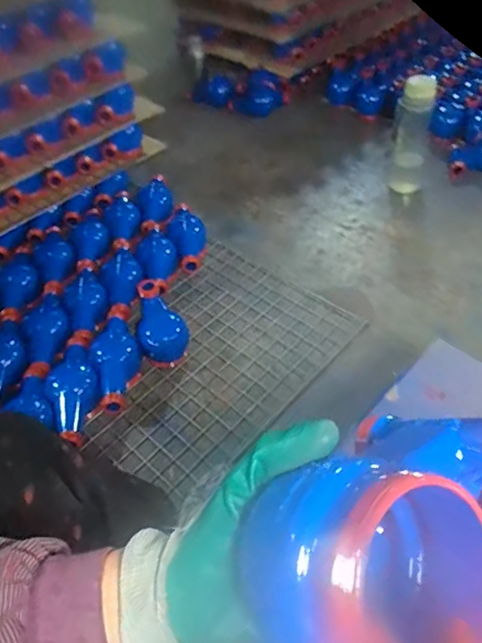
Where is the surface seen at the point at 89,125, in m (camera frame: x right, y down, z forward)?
(-0.346, -0.449, 1.214)

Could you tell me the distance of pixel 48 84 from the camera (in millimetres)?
1100

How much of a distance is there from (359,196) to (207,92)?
2.190 ft

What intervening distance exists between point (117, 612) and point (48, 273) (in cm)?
93.9

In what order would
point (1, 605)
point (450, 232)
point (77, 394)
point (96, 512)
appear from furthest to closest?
1. point (450, 232)
2. point (77, 394)
3. point (96, 512)
4. point (1, 605)

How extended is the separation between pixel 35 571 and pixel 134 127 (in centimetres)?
117.2

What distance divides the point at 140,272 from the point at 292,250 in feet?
1.160

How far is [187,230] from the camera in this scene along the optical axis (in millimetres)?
1158

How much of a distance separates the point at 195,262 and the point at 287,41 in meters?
0.867

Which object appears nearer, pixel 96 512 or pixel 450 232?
pixel 96 512

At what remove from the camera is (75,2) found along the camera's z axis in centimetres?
103.6

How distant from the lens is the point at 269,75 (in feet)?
5.102

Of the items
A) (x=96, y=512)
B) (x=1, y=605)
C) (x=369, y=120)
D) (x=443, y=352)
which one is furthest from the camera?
(x=369, y=120)

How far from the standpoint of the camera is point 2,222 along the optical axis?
1.200 metres

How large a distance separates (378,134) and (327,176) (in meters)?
0.226

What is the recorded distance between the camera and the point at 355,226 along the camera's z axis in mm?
1269

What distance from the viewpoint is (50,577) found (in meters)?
0.289

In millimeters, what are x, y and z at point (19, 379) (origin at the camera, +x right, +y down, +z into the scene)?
(-408, 107, 984)

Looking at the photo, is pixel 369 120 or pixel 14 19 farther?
pixel 369 120

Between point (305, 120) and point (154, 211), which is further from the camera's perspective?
point (305, 120)

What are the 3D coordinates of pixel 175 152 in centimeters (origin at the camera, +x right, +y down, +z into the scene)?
(-17.4, -44.6, 139.9)

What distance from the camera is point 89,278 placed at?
1086 millimetres

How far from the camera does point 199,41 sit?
167.7 centimetres
